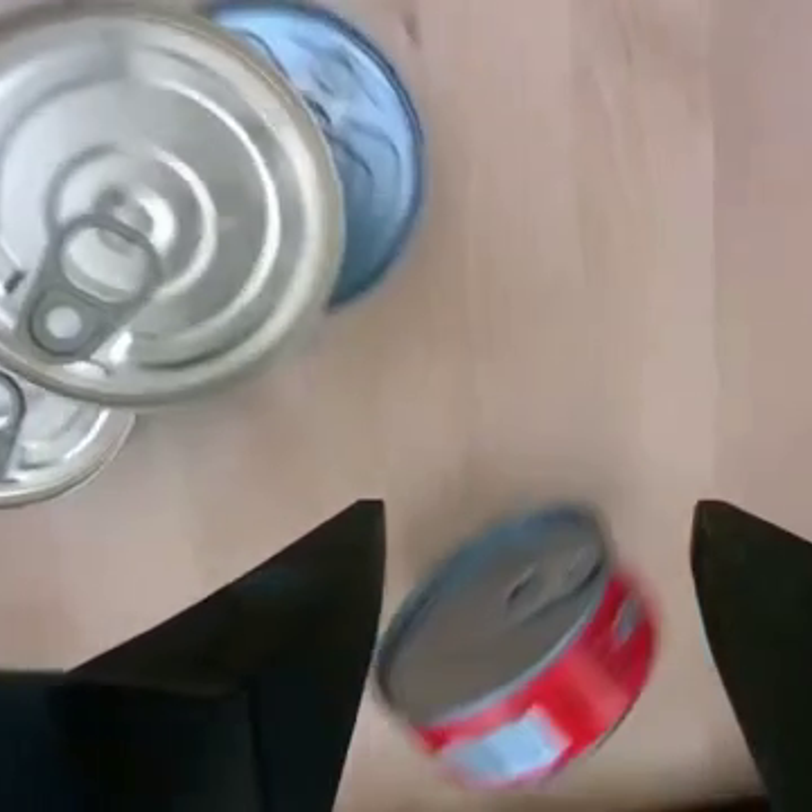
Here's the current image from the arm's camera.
Question: Could you tell me the width of the small red-sided tin at (x=517, y=655) (centimetres)? Leave out the unit.
Answer: 7.1

